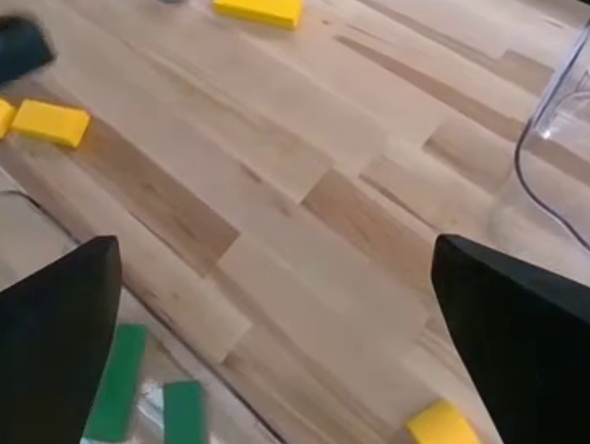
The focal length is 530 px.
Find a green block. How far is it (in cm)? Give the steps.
Location: (184, 395)
Edge pixels: (165, 420), (205, 419)
Size in pixels = √((205 − 165)² + (420 − 419)²) = 40 px
Real size ≈ 2.6 cm
Distance from the camera = focal length × real size ÷ size in pixels = 530 × 2.6 ÷ 40 = 34.5 cm
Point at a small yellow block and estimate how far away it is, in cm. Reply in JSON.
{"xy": [258, 4], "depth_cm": 46.6}
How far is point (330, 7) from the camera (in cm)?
46.6
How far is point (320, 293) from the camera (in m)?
0.370
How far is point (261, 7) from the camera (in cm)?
46.4
